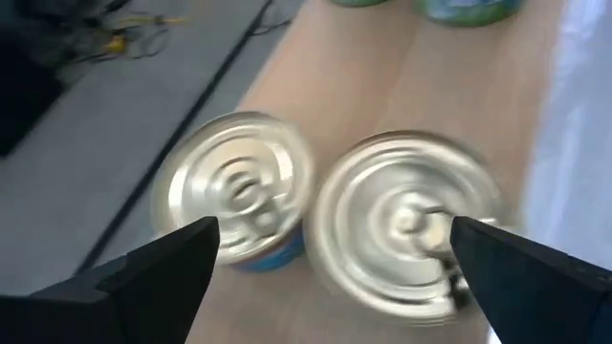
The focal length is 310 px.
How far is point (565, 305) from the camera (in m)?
0.065
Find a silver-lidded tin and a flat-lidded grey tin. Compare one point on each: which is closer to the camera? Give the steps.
Silver-lidded tin: at (236, 175), depth ≈ 15.5 cm
Flat-lidded grey tin: at (406, 181), depth ≈ 13.0 cm
Comparison: 13.0 < 15.5
Closer: flat-lidded grey tin
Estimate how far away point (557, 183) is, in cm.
17.0
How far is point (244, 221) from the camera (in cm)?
14.4
